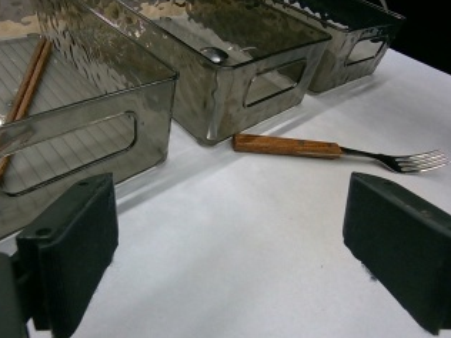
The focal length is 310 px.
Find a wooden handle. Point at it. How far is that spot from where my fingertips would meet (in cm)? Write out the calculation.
Where the fingertips would meet: pixel (234, 186), depth ≈ 11.2 cm
Wooden handle: pixel (254, 143), depth ≈ 26.9 cm
Ahead = object depth - fingertip depth = 26.9 - 11.2 = 15.7 cm
Right of the fingertips ≈ 3.2 cm
Down from the fingertips ≈ -2.8 cm
Distance = √(ahead² + right² + down²) = √(15.7² + 3.2² + (-2.8)²) = 16.3 cm
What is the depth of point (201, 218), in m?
0.21
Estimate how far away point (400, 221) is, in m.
0.08
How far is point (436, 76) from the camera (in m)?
0.48
